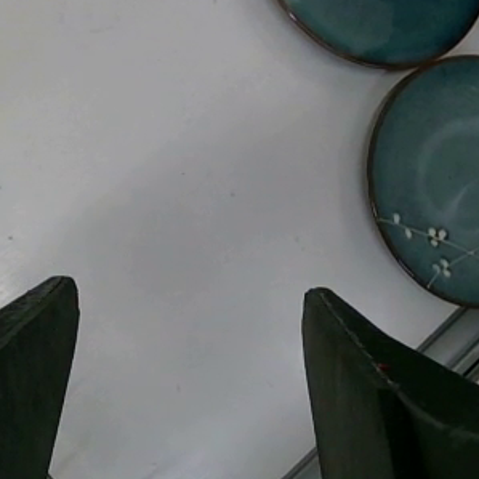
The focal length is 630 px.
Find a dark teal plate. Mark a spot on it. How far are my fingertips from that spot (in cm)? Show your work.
Where the fingertips would meet: pixel (185, 295), depth ≈ 14.9 cm
Dark teal plate: pixel (476, 178), depth ≈ 53.9 cm
Ahead = object depth - fingertip depth = 53.9 - 14.9 = 39.0 cm
Right of the fingertips ≈ 23.4 cm
Down from the fingertips ≈ -5.7 cm
Straight-line distance = √(ahead² + right² + down²) = √(39.0² + 23.4² + (-5.7)²) = 45.8 cm
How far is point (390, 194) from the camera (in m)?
0.512
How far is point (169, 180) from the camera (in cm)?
48.1
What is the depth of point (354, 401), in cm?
9.2
